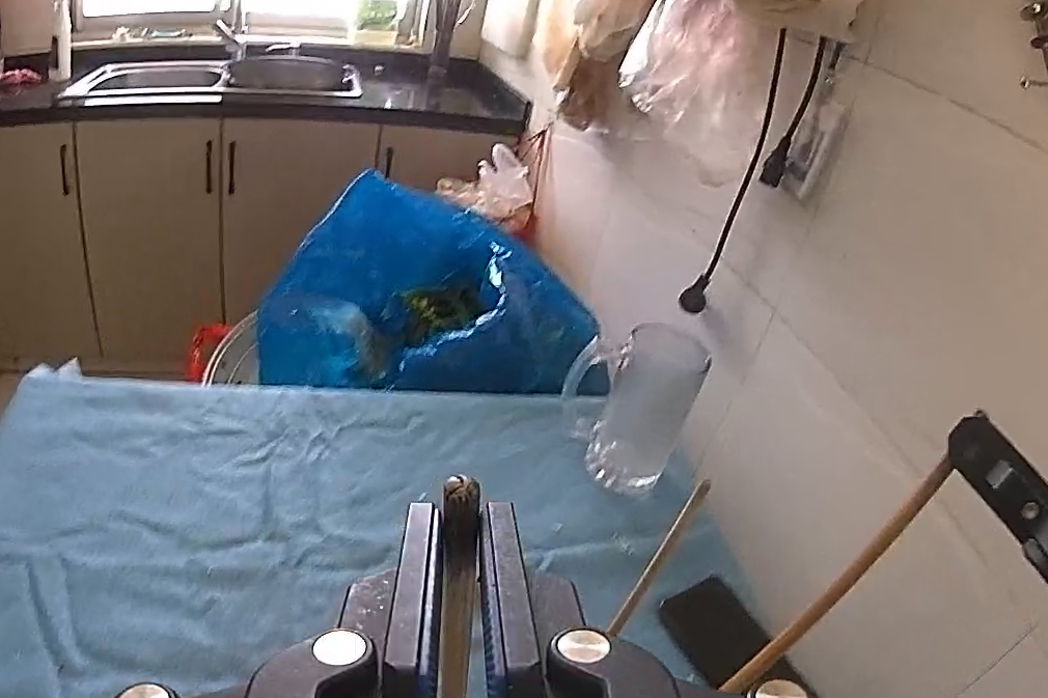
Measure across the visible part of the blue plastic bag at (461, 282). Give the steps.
Actual size ≈ 39.4 cm
Edges: (282, 276), (567, 287)
Apparent size = sqrt((567 - 282)^2 + (287 - 276)^2) = 285 px
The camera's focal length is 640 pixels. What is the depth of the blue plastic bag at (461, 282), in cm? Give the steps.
Distance from the camera = focal length * actual size / apparent size = 640 * 39.4 / 285 = 88.5 cm
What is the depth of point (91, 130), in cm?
123.9
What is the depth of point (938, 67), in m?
0.409
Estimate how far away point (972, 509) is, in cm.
39.6
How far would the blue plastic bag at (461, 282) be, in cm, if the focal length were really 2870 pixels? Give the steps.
Distance from the camera = focal length * actual size / apparent size = 2870 * 39.4 / 285 = 396.8 cm
